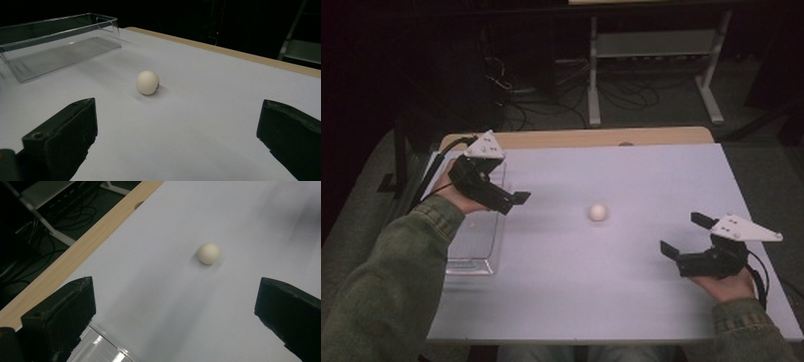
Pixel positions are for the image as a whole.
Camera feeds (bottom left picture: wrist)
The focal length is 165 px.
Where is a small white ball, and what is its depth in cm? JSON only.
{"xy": [207, 252], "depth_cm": 29.5}
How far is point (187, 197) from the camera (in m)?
0.439
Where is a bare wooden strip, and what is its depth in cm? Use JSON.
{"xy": [76, 252], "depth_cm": 42.6}
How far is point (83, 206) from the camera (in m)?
1.758
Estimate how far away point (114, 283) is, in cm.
33.6
